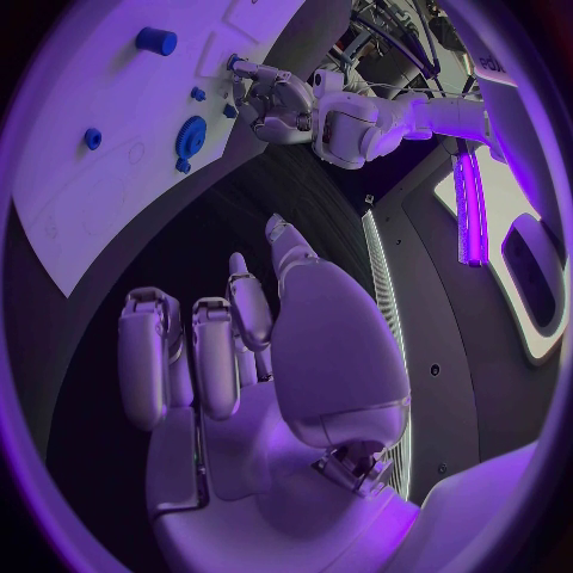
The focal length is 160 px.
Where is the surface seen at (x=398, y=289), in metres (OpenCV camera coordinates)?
(1.247, 0.026, 1.469)

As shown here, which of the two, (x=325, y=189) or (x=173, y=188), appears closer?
(x=173, y=188)

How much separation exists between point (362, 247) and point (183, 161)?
86.68 inches

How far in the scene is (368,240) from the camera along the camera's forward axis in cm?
227.2

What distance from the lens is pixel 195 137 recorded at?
7.32 inches

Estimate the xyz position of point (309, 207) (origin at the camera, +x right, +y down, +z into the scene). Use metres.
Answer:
(0.241, -0.555, 1.328)

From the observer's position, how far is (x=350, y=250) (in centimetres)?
161.1

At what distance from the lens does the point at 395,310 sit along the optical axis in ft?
4.586

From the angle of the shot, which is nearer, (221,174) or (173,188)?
(173,188)

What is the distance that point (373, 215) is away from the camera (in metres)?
2.423

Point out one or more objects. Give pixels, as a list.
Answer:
- board (84, 202)

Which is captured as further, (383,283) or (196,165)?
(383,283)

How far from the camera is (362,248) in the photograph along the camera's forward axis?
6.478ft

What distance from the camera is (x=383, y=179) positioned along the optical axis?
220.7 cm

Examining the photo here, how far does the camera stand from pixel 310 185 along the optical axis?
5.290 ft

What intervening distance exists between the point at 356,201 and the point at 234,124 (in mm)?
2870

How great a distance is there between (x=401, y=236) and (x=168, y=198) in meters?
2.294

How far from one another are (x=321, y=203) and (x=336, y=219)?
0.238 metres
